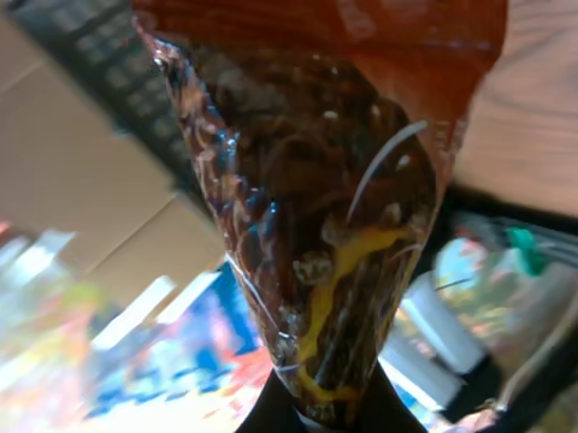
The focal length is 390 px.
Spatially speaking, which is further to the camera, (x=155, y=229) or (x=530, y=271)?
(x=155, y=229)

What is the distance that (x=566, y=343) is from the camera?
326 millimetres

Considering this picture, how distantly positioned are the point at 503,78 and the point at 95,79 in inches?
16.42

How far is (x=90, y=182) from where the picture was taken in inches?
34.86

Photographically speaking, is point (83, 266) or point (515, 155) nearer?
point (515, 155)

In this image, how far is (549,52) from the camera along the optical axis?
269 millimetres

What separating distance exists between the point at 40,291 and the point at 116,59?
67.4 centimetres

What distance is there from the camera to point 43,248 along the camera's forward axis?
34.80 inches

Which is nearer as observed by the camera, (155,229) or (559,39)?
(559,39)

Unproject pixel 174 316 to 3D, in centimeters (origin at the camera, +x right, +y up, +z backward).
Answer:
(-29.3, -25.9, -102.8)

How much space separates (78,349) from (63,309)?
0.361 ft

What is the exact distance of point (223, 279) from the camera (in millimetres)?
1051

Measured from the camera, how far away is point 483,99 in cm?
35.8

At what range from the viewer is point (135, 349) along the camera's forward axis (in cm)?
101.2

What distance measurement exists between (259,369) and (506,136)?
1.002 meters

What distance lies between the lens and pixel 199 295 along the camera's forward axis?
3.402ft

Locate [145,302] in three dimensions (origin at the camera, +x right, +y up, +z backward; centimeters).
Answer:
(-35.3, -21.3, -99.2)
